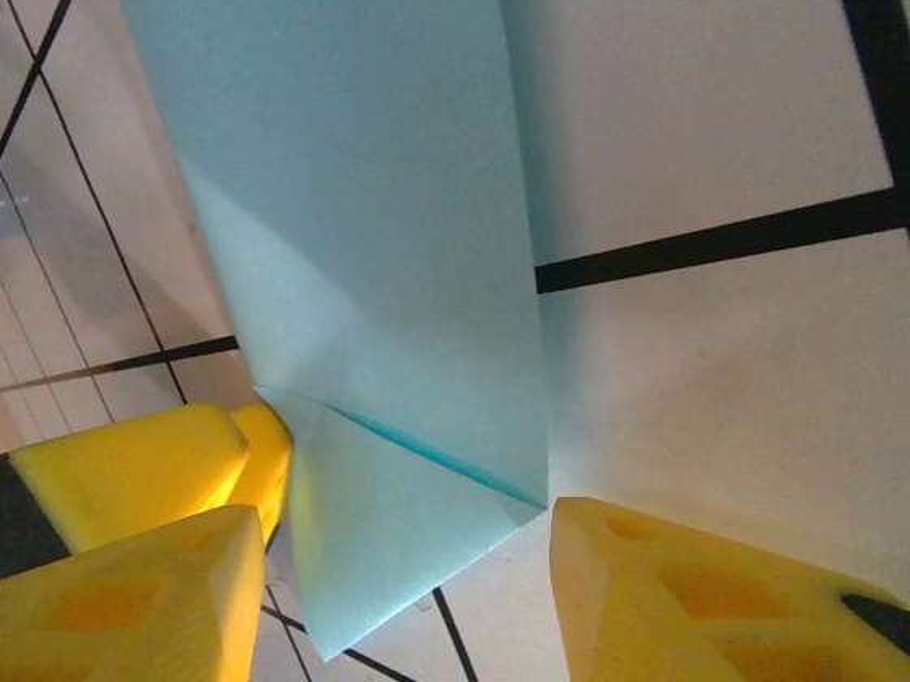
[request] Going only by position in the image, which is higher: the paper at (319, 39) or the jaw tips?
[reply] the paper at (319, 39)
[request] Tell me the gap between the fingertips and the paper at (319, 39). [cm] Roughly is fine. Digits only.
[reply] 8
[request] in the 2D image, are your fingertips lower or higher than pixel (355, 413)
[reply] lower
